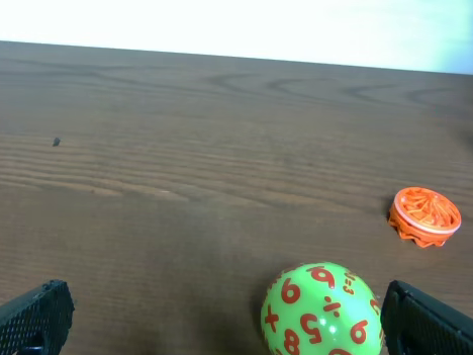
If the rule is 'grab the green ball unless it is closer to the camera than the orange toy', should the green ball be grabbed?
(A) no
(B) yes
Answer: A
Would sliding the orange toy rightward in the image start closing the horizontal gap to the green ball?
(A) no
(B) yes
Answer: A
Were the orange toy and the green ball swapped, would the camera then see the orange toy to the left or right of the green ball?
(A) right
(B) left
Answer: B
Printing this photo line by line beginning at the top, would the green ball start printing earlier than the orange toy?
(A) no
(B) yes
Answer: A
